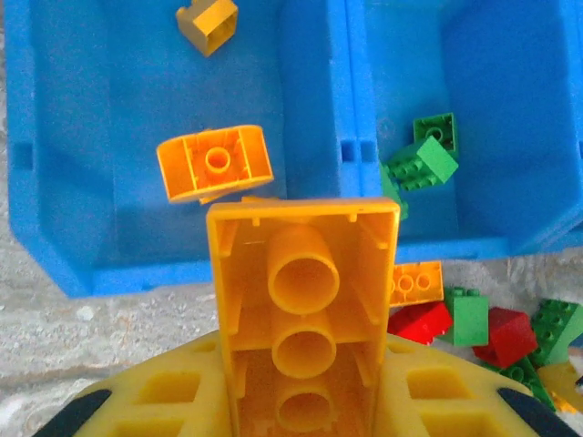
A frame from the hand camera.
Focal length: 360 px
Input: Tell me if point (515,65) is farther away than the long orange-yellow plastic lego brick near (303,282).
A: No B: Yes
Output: B
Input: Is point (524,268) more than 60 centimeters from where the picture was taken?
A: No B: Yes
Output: A
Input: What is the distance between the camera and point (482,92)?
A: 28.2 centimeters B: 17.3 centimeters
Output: A
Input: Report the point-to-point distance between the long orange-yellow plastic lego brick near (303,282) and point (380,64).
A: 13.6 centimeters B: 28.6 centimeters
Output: B
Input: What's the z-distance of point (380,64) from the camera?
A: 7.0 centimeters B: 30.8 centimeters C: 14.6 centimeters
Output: B
